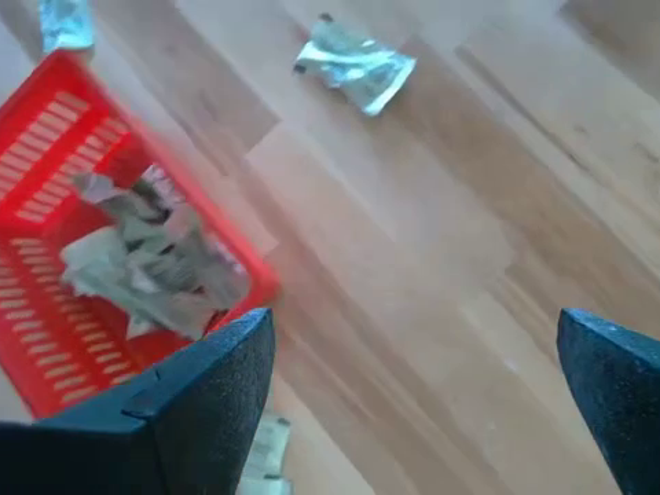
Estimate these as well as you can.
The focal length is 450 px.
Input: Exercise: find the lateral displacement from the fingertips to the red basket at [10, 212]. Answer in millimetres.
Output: 207 mm left.
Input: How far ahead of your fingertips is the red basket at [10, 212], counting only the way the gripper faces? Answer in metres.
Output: 0.133 m.
